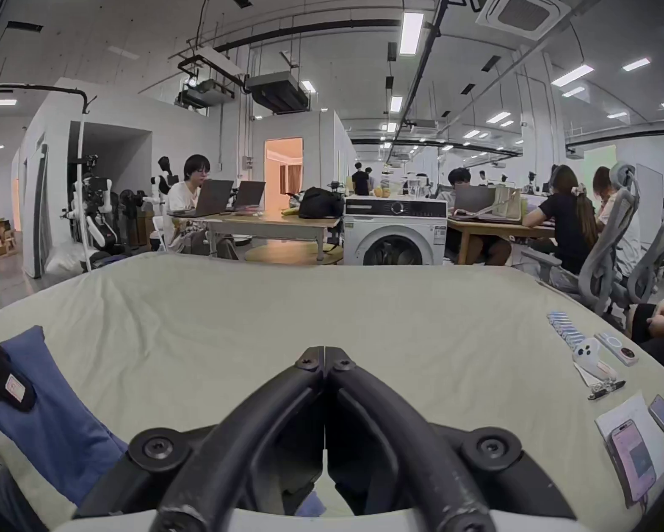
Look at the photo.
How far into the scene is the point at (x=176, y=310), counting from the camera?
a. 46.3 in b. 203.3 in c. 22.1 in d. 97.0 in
c
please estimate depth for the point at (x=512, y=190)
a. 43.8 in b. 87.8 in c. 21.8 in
a
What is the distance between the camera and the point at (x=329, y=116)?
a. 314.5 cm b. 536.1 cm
b
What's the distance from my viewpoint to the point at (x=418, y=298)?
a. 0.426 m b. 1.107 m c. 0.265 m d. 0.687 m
d
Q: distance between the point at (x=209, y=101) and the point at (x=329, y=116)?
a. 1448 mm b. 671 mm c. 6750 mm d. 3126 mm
d
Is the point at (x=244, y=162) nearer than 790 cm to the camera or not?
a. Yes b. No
a
